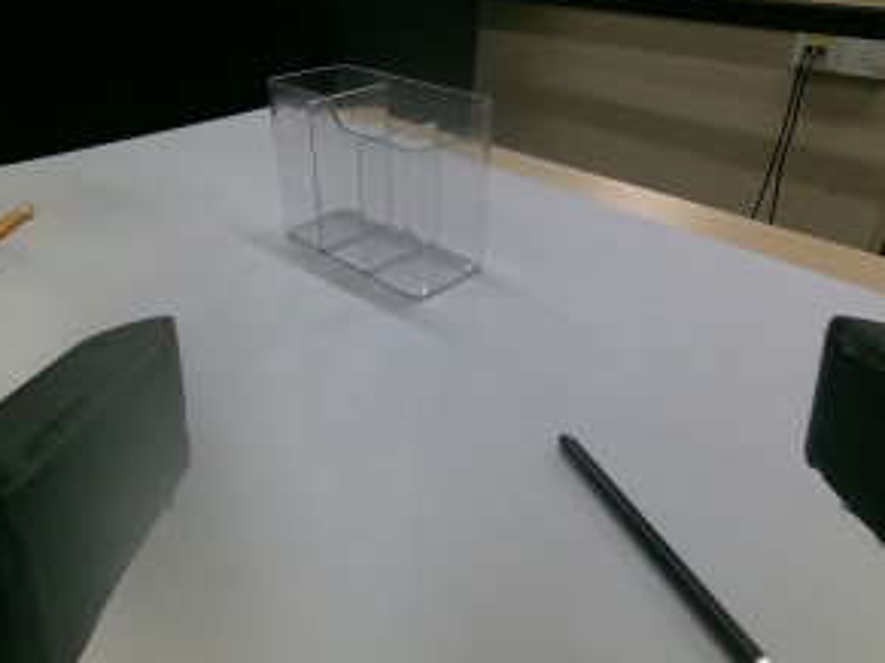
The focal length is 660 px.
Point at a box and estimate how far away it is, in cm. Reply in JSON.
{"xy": [384, 232], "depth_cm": 35.8}
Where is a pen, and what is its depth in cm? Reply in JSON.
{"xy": [679, 579], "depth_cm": 20.7}
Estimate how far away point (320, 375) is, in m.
0.305
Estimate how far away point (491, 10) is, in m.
1.597
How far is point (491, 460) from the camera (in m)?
0.258
